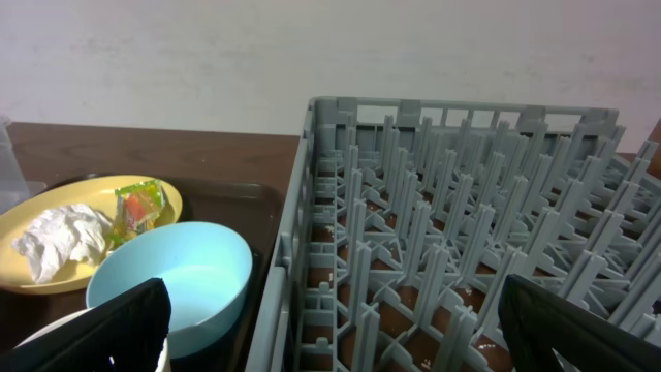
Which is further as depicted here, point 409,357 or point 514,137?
point 514,137

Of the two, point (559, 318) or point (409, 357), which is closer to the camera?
point (559, 318)

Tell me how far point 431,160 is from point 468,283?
7.30 inches

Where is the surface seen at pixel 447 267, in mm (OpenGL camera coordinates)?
(116, -80, -323)

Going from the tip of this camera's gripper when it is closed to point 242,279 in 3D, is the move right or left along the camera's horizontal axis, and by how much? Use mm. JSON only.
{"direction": "left", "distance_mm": 72}

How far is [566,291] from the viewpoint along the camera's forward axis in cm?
25.1

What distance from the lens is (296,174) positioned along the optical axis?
0.290 m

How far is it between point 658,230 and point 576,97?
297mm

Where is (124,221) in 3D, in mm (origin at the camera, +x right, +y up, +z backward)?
(-213, -39, -349)

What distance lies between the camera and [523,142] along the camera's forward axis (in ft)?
1.465

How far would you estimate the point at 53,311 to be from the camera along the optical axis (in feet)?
0.887

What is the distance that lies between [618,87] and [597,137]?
0.124 meters

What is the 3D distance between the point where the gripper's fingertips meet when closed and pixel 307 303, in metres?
0.198

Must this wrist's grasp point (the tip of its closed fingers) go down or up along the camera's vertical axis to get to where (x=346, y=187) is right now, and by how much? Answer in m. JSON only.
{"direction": "up", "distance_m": 0.031}

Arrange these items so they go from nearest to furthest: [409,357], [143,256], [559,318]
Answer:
1. [559,318]
2. [409,357]
3. [143,256]

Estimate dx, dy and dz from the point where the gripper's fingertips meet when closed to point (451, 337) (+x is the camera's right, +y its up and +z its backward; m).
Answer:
(0.073, -0.054, -0.099)

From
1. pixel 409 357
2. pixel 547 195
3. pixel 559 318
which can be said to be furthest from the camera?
pixel 547 195

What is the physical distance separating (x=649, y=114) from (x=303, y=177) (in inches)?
24.97

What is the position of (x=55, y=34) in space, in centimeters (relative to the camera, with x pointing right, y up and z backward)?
(-45.7, 25.2, -55.8)

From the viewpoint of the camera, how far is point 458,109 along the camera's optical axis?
498 millimetres

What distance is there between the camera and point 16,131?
0.566 meters

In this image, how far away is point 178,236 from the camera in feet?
0.985

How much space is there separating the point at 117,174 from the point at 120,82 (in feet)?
0.799

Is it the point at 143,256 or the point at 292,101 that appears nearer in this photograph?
the point at 143,256

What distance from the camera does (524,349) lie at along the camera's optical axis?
0.084 meters

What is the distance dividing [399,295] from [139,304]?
10.06 inches

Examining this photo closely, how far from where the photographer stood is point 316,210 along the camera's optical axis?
391 millimetres
